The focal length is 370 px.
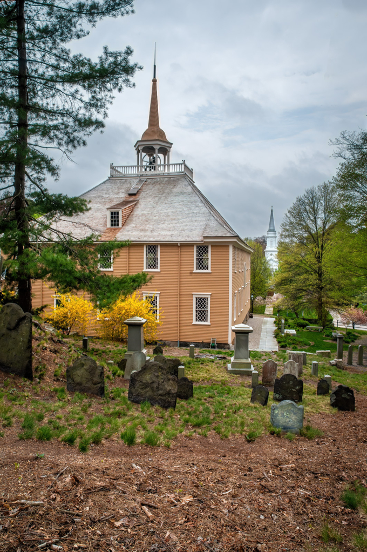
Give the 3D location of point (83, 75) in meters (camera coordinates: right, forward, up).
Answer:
(-3.11, 11.49, 6.21)

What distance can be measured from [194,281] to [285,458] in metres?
16.1

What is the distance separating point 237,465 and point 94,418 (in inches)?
106

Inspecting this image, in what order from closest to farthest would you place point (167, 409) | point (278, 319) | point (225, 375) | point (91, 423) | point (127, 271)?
point (91, 423) → point (167, 409) → point (225, 375) → point (127, 271) → point (278, 319)

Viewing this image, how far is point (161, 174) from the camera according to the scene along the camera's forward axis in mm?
27703

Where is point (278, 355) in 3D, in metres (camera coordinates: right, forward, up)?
(4.65, 18.08, -3.89)

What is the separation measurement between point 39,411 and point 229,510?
398 cm

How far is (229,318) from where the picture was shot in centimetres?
2153

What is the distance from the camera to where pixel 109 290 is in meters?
11.4

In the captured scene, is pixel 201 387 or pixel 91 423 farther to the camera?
pixel 201 387

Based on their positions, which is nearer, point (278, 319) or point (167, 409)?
point (167, 409)

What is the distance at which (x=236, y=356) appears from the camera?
48.2 feet

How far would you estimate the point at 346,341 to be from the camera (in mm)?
26141

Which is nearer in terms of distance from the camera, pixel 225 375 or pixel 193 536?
pixel 193 536

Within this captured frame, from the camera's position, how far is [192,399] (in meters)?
9.52

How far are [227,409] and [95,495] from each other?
188 inches

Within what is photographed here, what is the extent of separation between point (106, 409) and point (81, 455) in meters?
2.10

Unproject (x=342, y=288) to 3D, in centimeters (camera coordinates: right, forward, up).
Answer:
(1198, 2789, -92)

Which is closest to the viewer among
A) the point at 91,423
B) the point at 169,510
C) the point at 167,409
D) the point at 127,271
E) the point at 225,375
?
the point at 169,510

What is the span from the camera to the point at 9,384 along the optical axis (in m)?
7.95

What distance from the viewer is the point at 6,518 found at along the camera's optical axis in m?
3.89

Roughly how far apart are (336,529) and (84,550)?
293 cm

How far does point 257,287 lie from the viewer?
4653 cm
